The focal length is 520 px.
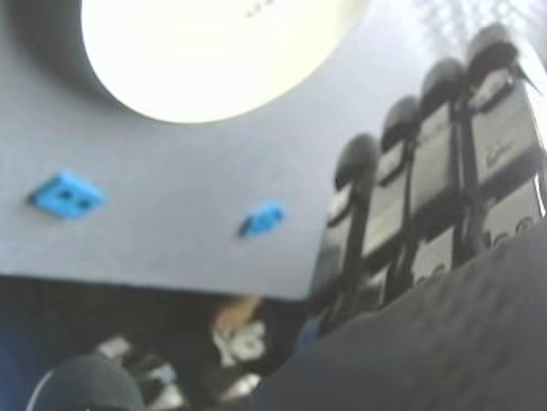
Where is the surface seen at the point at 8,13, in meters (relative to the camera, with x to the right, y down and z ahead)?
(-0.122, -0.089, 0.269)

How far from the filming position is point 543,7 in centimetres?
56.2

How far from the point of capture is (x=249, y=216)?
593 millimetres

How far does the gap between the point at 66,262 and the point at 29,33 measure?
0.759 ft

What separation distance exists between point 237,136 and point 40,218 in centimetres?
15.9

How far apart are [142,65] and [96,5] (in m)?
0.06

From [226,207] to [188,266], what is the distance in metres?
0.10

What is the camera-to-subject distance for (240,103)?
1.252 feet

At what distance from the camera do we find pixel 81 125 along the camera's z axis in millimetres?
351

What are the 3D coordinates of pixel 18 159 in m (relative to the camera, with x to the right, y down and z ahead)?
(-0.152, -0.027, 0.347)

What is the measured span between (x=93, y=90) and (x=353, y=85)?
242 millimetres

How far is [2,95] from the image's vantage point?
11.94 inches

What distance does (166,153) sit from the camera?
0.42 m

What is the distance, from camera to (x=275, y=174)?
21.41 inches

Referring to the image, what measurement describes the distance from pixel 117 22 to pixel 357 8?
0.15m

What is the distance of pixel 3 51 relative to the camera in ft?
0.93

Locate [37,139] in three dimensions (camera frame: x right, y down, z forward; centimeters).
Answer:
(-13.9, -3.9, 34.1)

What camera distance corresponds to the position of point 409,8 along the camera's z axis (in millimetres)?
435
